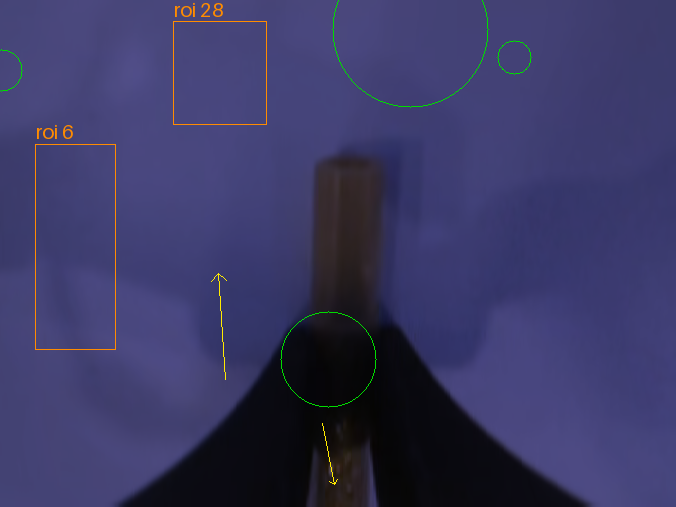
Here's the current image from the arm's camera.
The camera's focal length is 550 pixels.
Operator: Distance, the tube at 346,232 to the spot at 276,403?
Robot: The actual distance between the tube at 346,232 and the spot at 276,403 is close to 32 mm.
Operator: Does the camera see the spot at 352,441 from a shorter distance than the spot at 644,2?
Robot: no
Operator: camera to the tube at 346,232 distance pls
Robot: Along the camera's viewing axis, the tube at 346,232 is 100 mm out.
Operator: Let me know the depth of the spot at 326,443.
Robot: The distance between the lens and the spot at 326,443 is 112 mm.
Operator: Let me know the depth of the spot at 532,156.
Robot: The distance between the lens and the spot at 532,156 is 101 mm.
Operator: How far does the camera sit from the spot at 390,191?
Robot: The depth of the spot at 390,191 is 106 mm.
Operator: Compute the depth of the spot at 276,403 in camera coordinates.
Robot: Seen from the camera, the spot at 276,403 lies at a depth of 87 mm.
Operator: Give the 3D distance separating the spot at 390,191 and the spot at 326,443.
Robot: The distance from the spot at 390,191 to the spot at 326,443 is 52 mm.
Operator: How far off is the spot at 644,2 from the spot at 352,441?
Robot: The segment joining the spot at 352,441 and the spot at 644,2 has a length of 95 mm.
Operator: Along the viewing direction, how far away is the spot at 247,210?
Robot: The distance between the lens and the spot at 247,210 is 109 mm.
